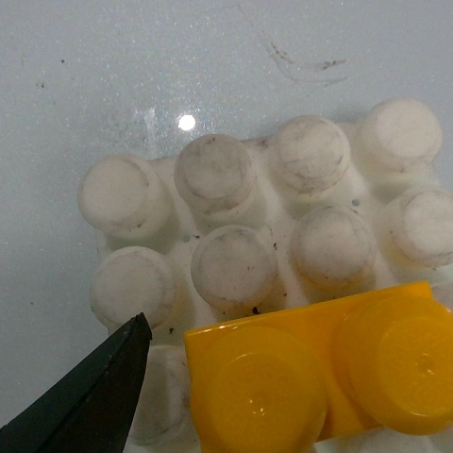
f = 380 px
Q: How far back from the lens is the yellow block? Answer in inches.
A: approx. 3.4 in
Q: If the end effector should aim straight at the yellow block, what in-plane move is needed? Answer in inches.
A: 0.3 in right and 0.1 in down
